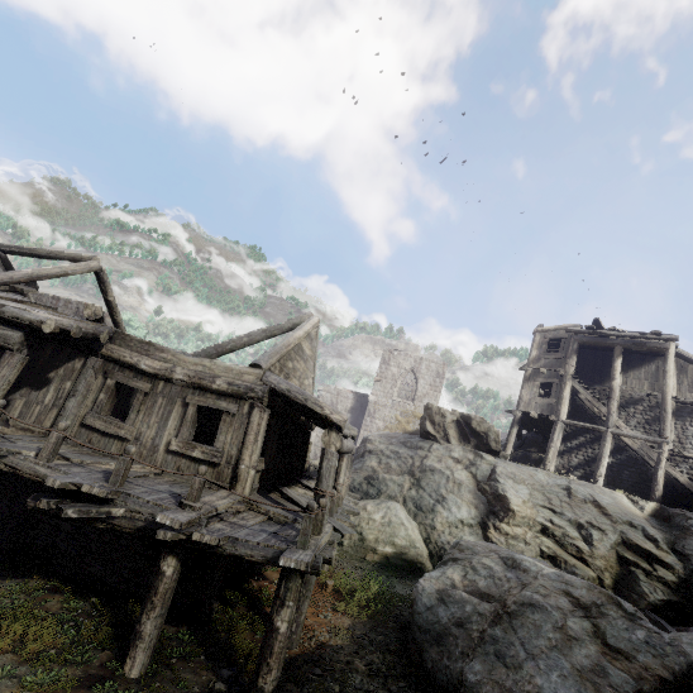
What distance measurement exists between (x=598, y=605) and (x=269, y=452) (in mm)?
8727

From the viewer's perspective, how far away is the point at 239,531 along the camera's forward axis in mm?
7587

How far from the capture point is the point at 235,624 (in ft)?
28.9

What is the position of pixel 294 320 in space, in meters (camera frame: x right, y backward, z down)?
(-1.92, -14.98, -0.91)

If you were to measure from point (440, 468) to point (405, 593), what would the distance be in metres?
6.65

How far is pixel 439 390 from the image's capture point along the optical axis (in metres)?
35.5

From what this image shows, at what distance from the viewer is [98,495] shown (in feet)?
23.5

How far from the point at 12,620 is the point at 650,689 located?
426 inches

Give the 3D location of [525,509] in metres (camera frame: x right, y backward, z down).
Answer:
(7.25, -16.07, 6.62)

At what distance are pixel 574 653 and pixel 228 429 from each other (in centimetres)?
837

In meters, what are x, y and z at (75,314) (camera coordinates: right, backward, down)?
(-18.69, -28.53, -2.15)

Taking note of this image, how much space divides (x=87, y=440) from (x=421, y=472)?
46.7 ft

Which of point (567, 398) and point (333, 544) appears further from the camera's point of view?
point (567, 398)

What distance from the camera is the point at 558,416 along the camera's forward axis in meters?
22.1

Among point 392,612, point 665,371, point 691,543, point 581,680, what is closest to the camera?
point 581,680

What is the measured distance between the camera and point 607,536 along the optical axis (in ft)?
49.9

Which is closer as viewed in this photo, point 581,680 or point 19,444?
point 581,680

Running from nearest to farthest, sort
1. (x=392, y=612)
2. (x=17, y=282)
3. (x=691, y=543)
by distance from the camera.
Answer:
1. (x=392, y=612)
2. (x=17, y=282)
3. (x=691, y=543)

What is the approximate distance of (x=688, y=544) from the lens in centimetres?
1490

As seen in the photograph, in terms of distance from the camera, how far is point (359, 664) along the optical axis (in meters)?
8.60

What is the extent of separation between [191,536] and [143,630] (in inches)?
67.5

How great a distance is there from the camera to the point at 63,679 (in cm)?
629

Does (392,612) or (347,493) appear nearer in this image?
(392,612)
